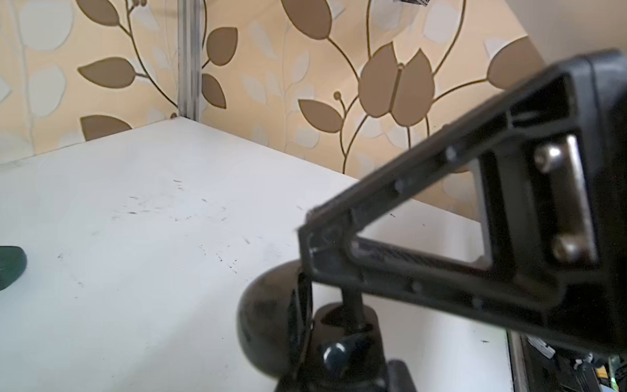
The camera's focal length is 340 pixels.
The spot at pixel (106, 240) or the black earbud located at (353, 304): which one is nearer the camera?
The black earbud located at (353, 304).

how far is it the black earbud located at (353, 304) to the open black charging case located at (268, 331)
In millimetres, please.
Around 24mm.

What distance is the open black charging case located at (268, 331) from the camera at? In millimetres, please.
Around 86mm.

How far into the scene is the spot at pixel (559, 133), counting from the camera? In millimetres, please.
Around 73mm.

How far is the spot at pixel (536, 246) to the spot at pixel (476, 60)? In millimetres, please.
Around 597mm.

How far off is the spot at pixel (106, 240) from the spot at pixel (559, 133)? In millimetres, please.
Around 462mm.

